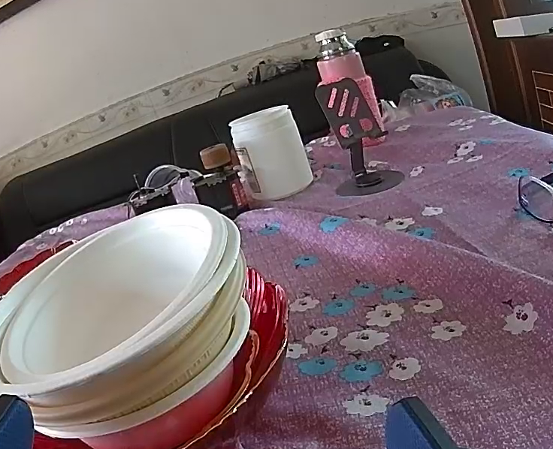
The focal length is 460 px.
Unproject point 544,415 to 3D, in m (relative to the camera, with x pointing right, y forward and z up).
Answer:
(0.122, 0.166, -0.079)

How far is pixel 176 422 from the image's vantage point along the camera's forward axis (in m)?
0.18

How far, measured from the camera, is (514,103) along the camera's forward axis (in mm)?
1547

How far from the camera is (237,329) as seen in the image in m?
0.20

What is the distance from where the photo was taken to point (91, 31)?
171.5 centimetres

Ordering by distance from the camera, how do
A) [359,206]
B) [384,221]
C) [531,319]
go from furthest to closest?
[359,206] → [384,221] → [531,319]

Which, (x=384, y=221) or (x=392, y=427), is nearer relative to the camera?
(x=392, y=427)

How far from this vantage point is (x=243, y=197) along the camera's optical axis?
562 mm

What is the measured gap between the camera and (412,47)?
5.954 ft

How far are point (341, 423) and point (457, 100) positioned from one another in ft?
4.12

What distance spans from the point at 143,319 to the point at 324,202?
30.2 centimetres

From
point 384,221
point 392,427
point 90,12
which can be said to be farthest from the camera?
point 90,12

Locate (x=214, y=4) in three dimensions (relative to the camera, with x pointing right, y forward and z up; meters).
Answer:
(-0.224, 1.726, 0.904)

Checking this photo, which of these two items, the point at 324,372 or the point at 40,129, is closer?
the point at 324,372

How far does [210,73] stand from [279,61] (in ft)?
0.95

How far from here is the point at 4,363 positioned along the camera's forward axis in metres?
0.19

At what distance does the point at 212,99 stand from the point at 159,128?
9.26 inches

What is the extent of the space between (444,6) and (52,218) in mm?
1882

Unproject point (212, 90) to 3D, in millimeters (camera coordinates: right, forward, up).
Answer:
(-251, 1833, 555)

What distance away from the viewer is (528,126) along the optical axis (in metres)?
1.44

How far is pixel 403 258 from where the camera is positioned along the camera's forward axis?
0.32 meters

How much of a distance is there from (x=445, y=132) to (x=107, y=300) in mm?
540
